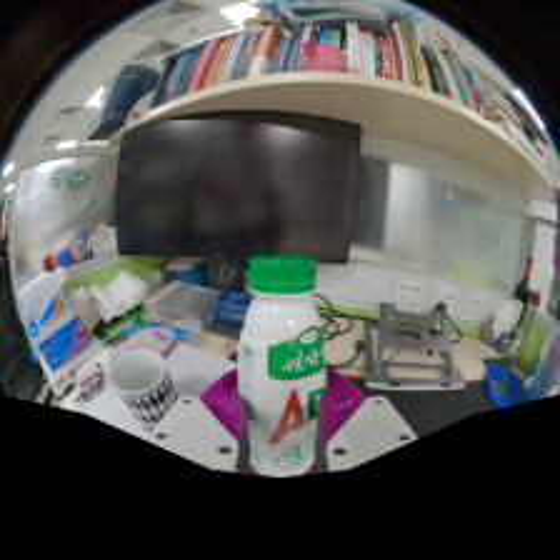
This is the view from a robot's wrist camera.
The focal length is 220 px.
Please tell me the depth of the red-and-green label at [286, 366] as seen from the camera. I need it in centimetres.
10
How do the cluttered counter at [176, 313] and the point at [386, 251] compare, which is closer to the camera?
cluttered counter at [176, 313]
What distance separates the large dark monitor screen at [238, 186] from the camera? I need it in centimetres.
41
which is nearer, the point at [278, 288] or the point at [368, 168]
point at [278, 288]
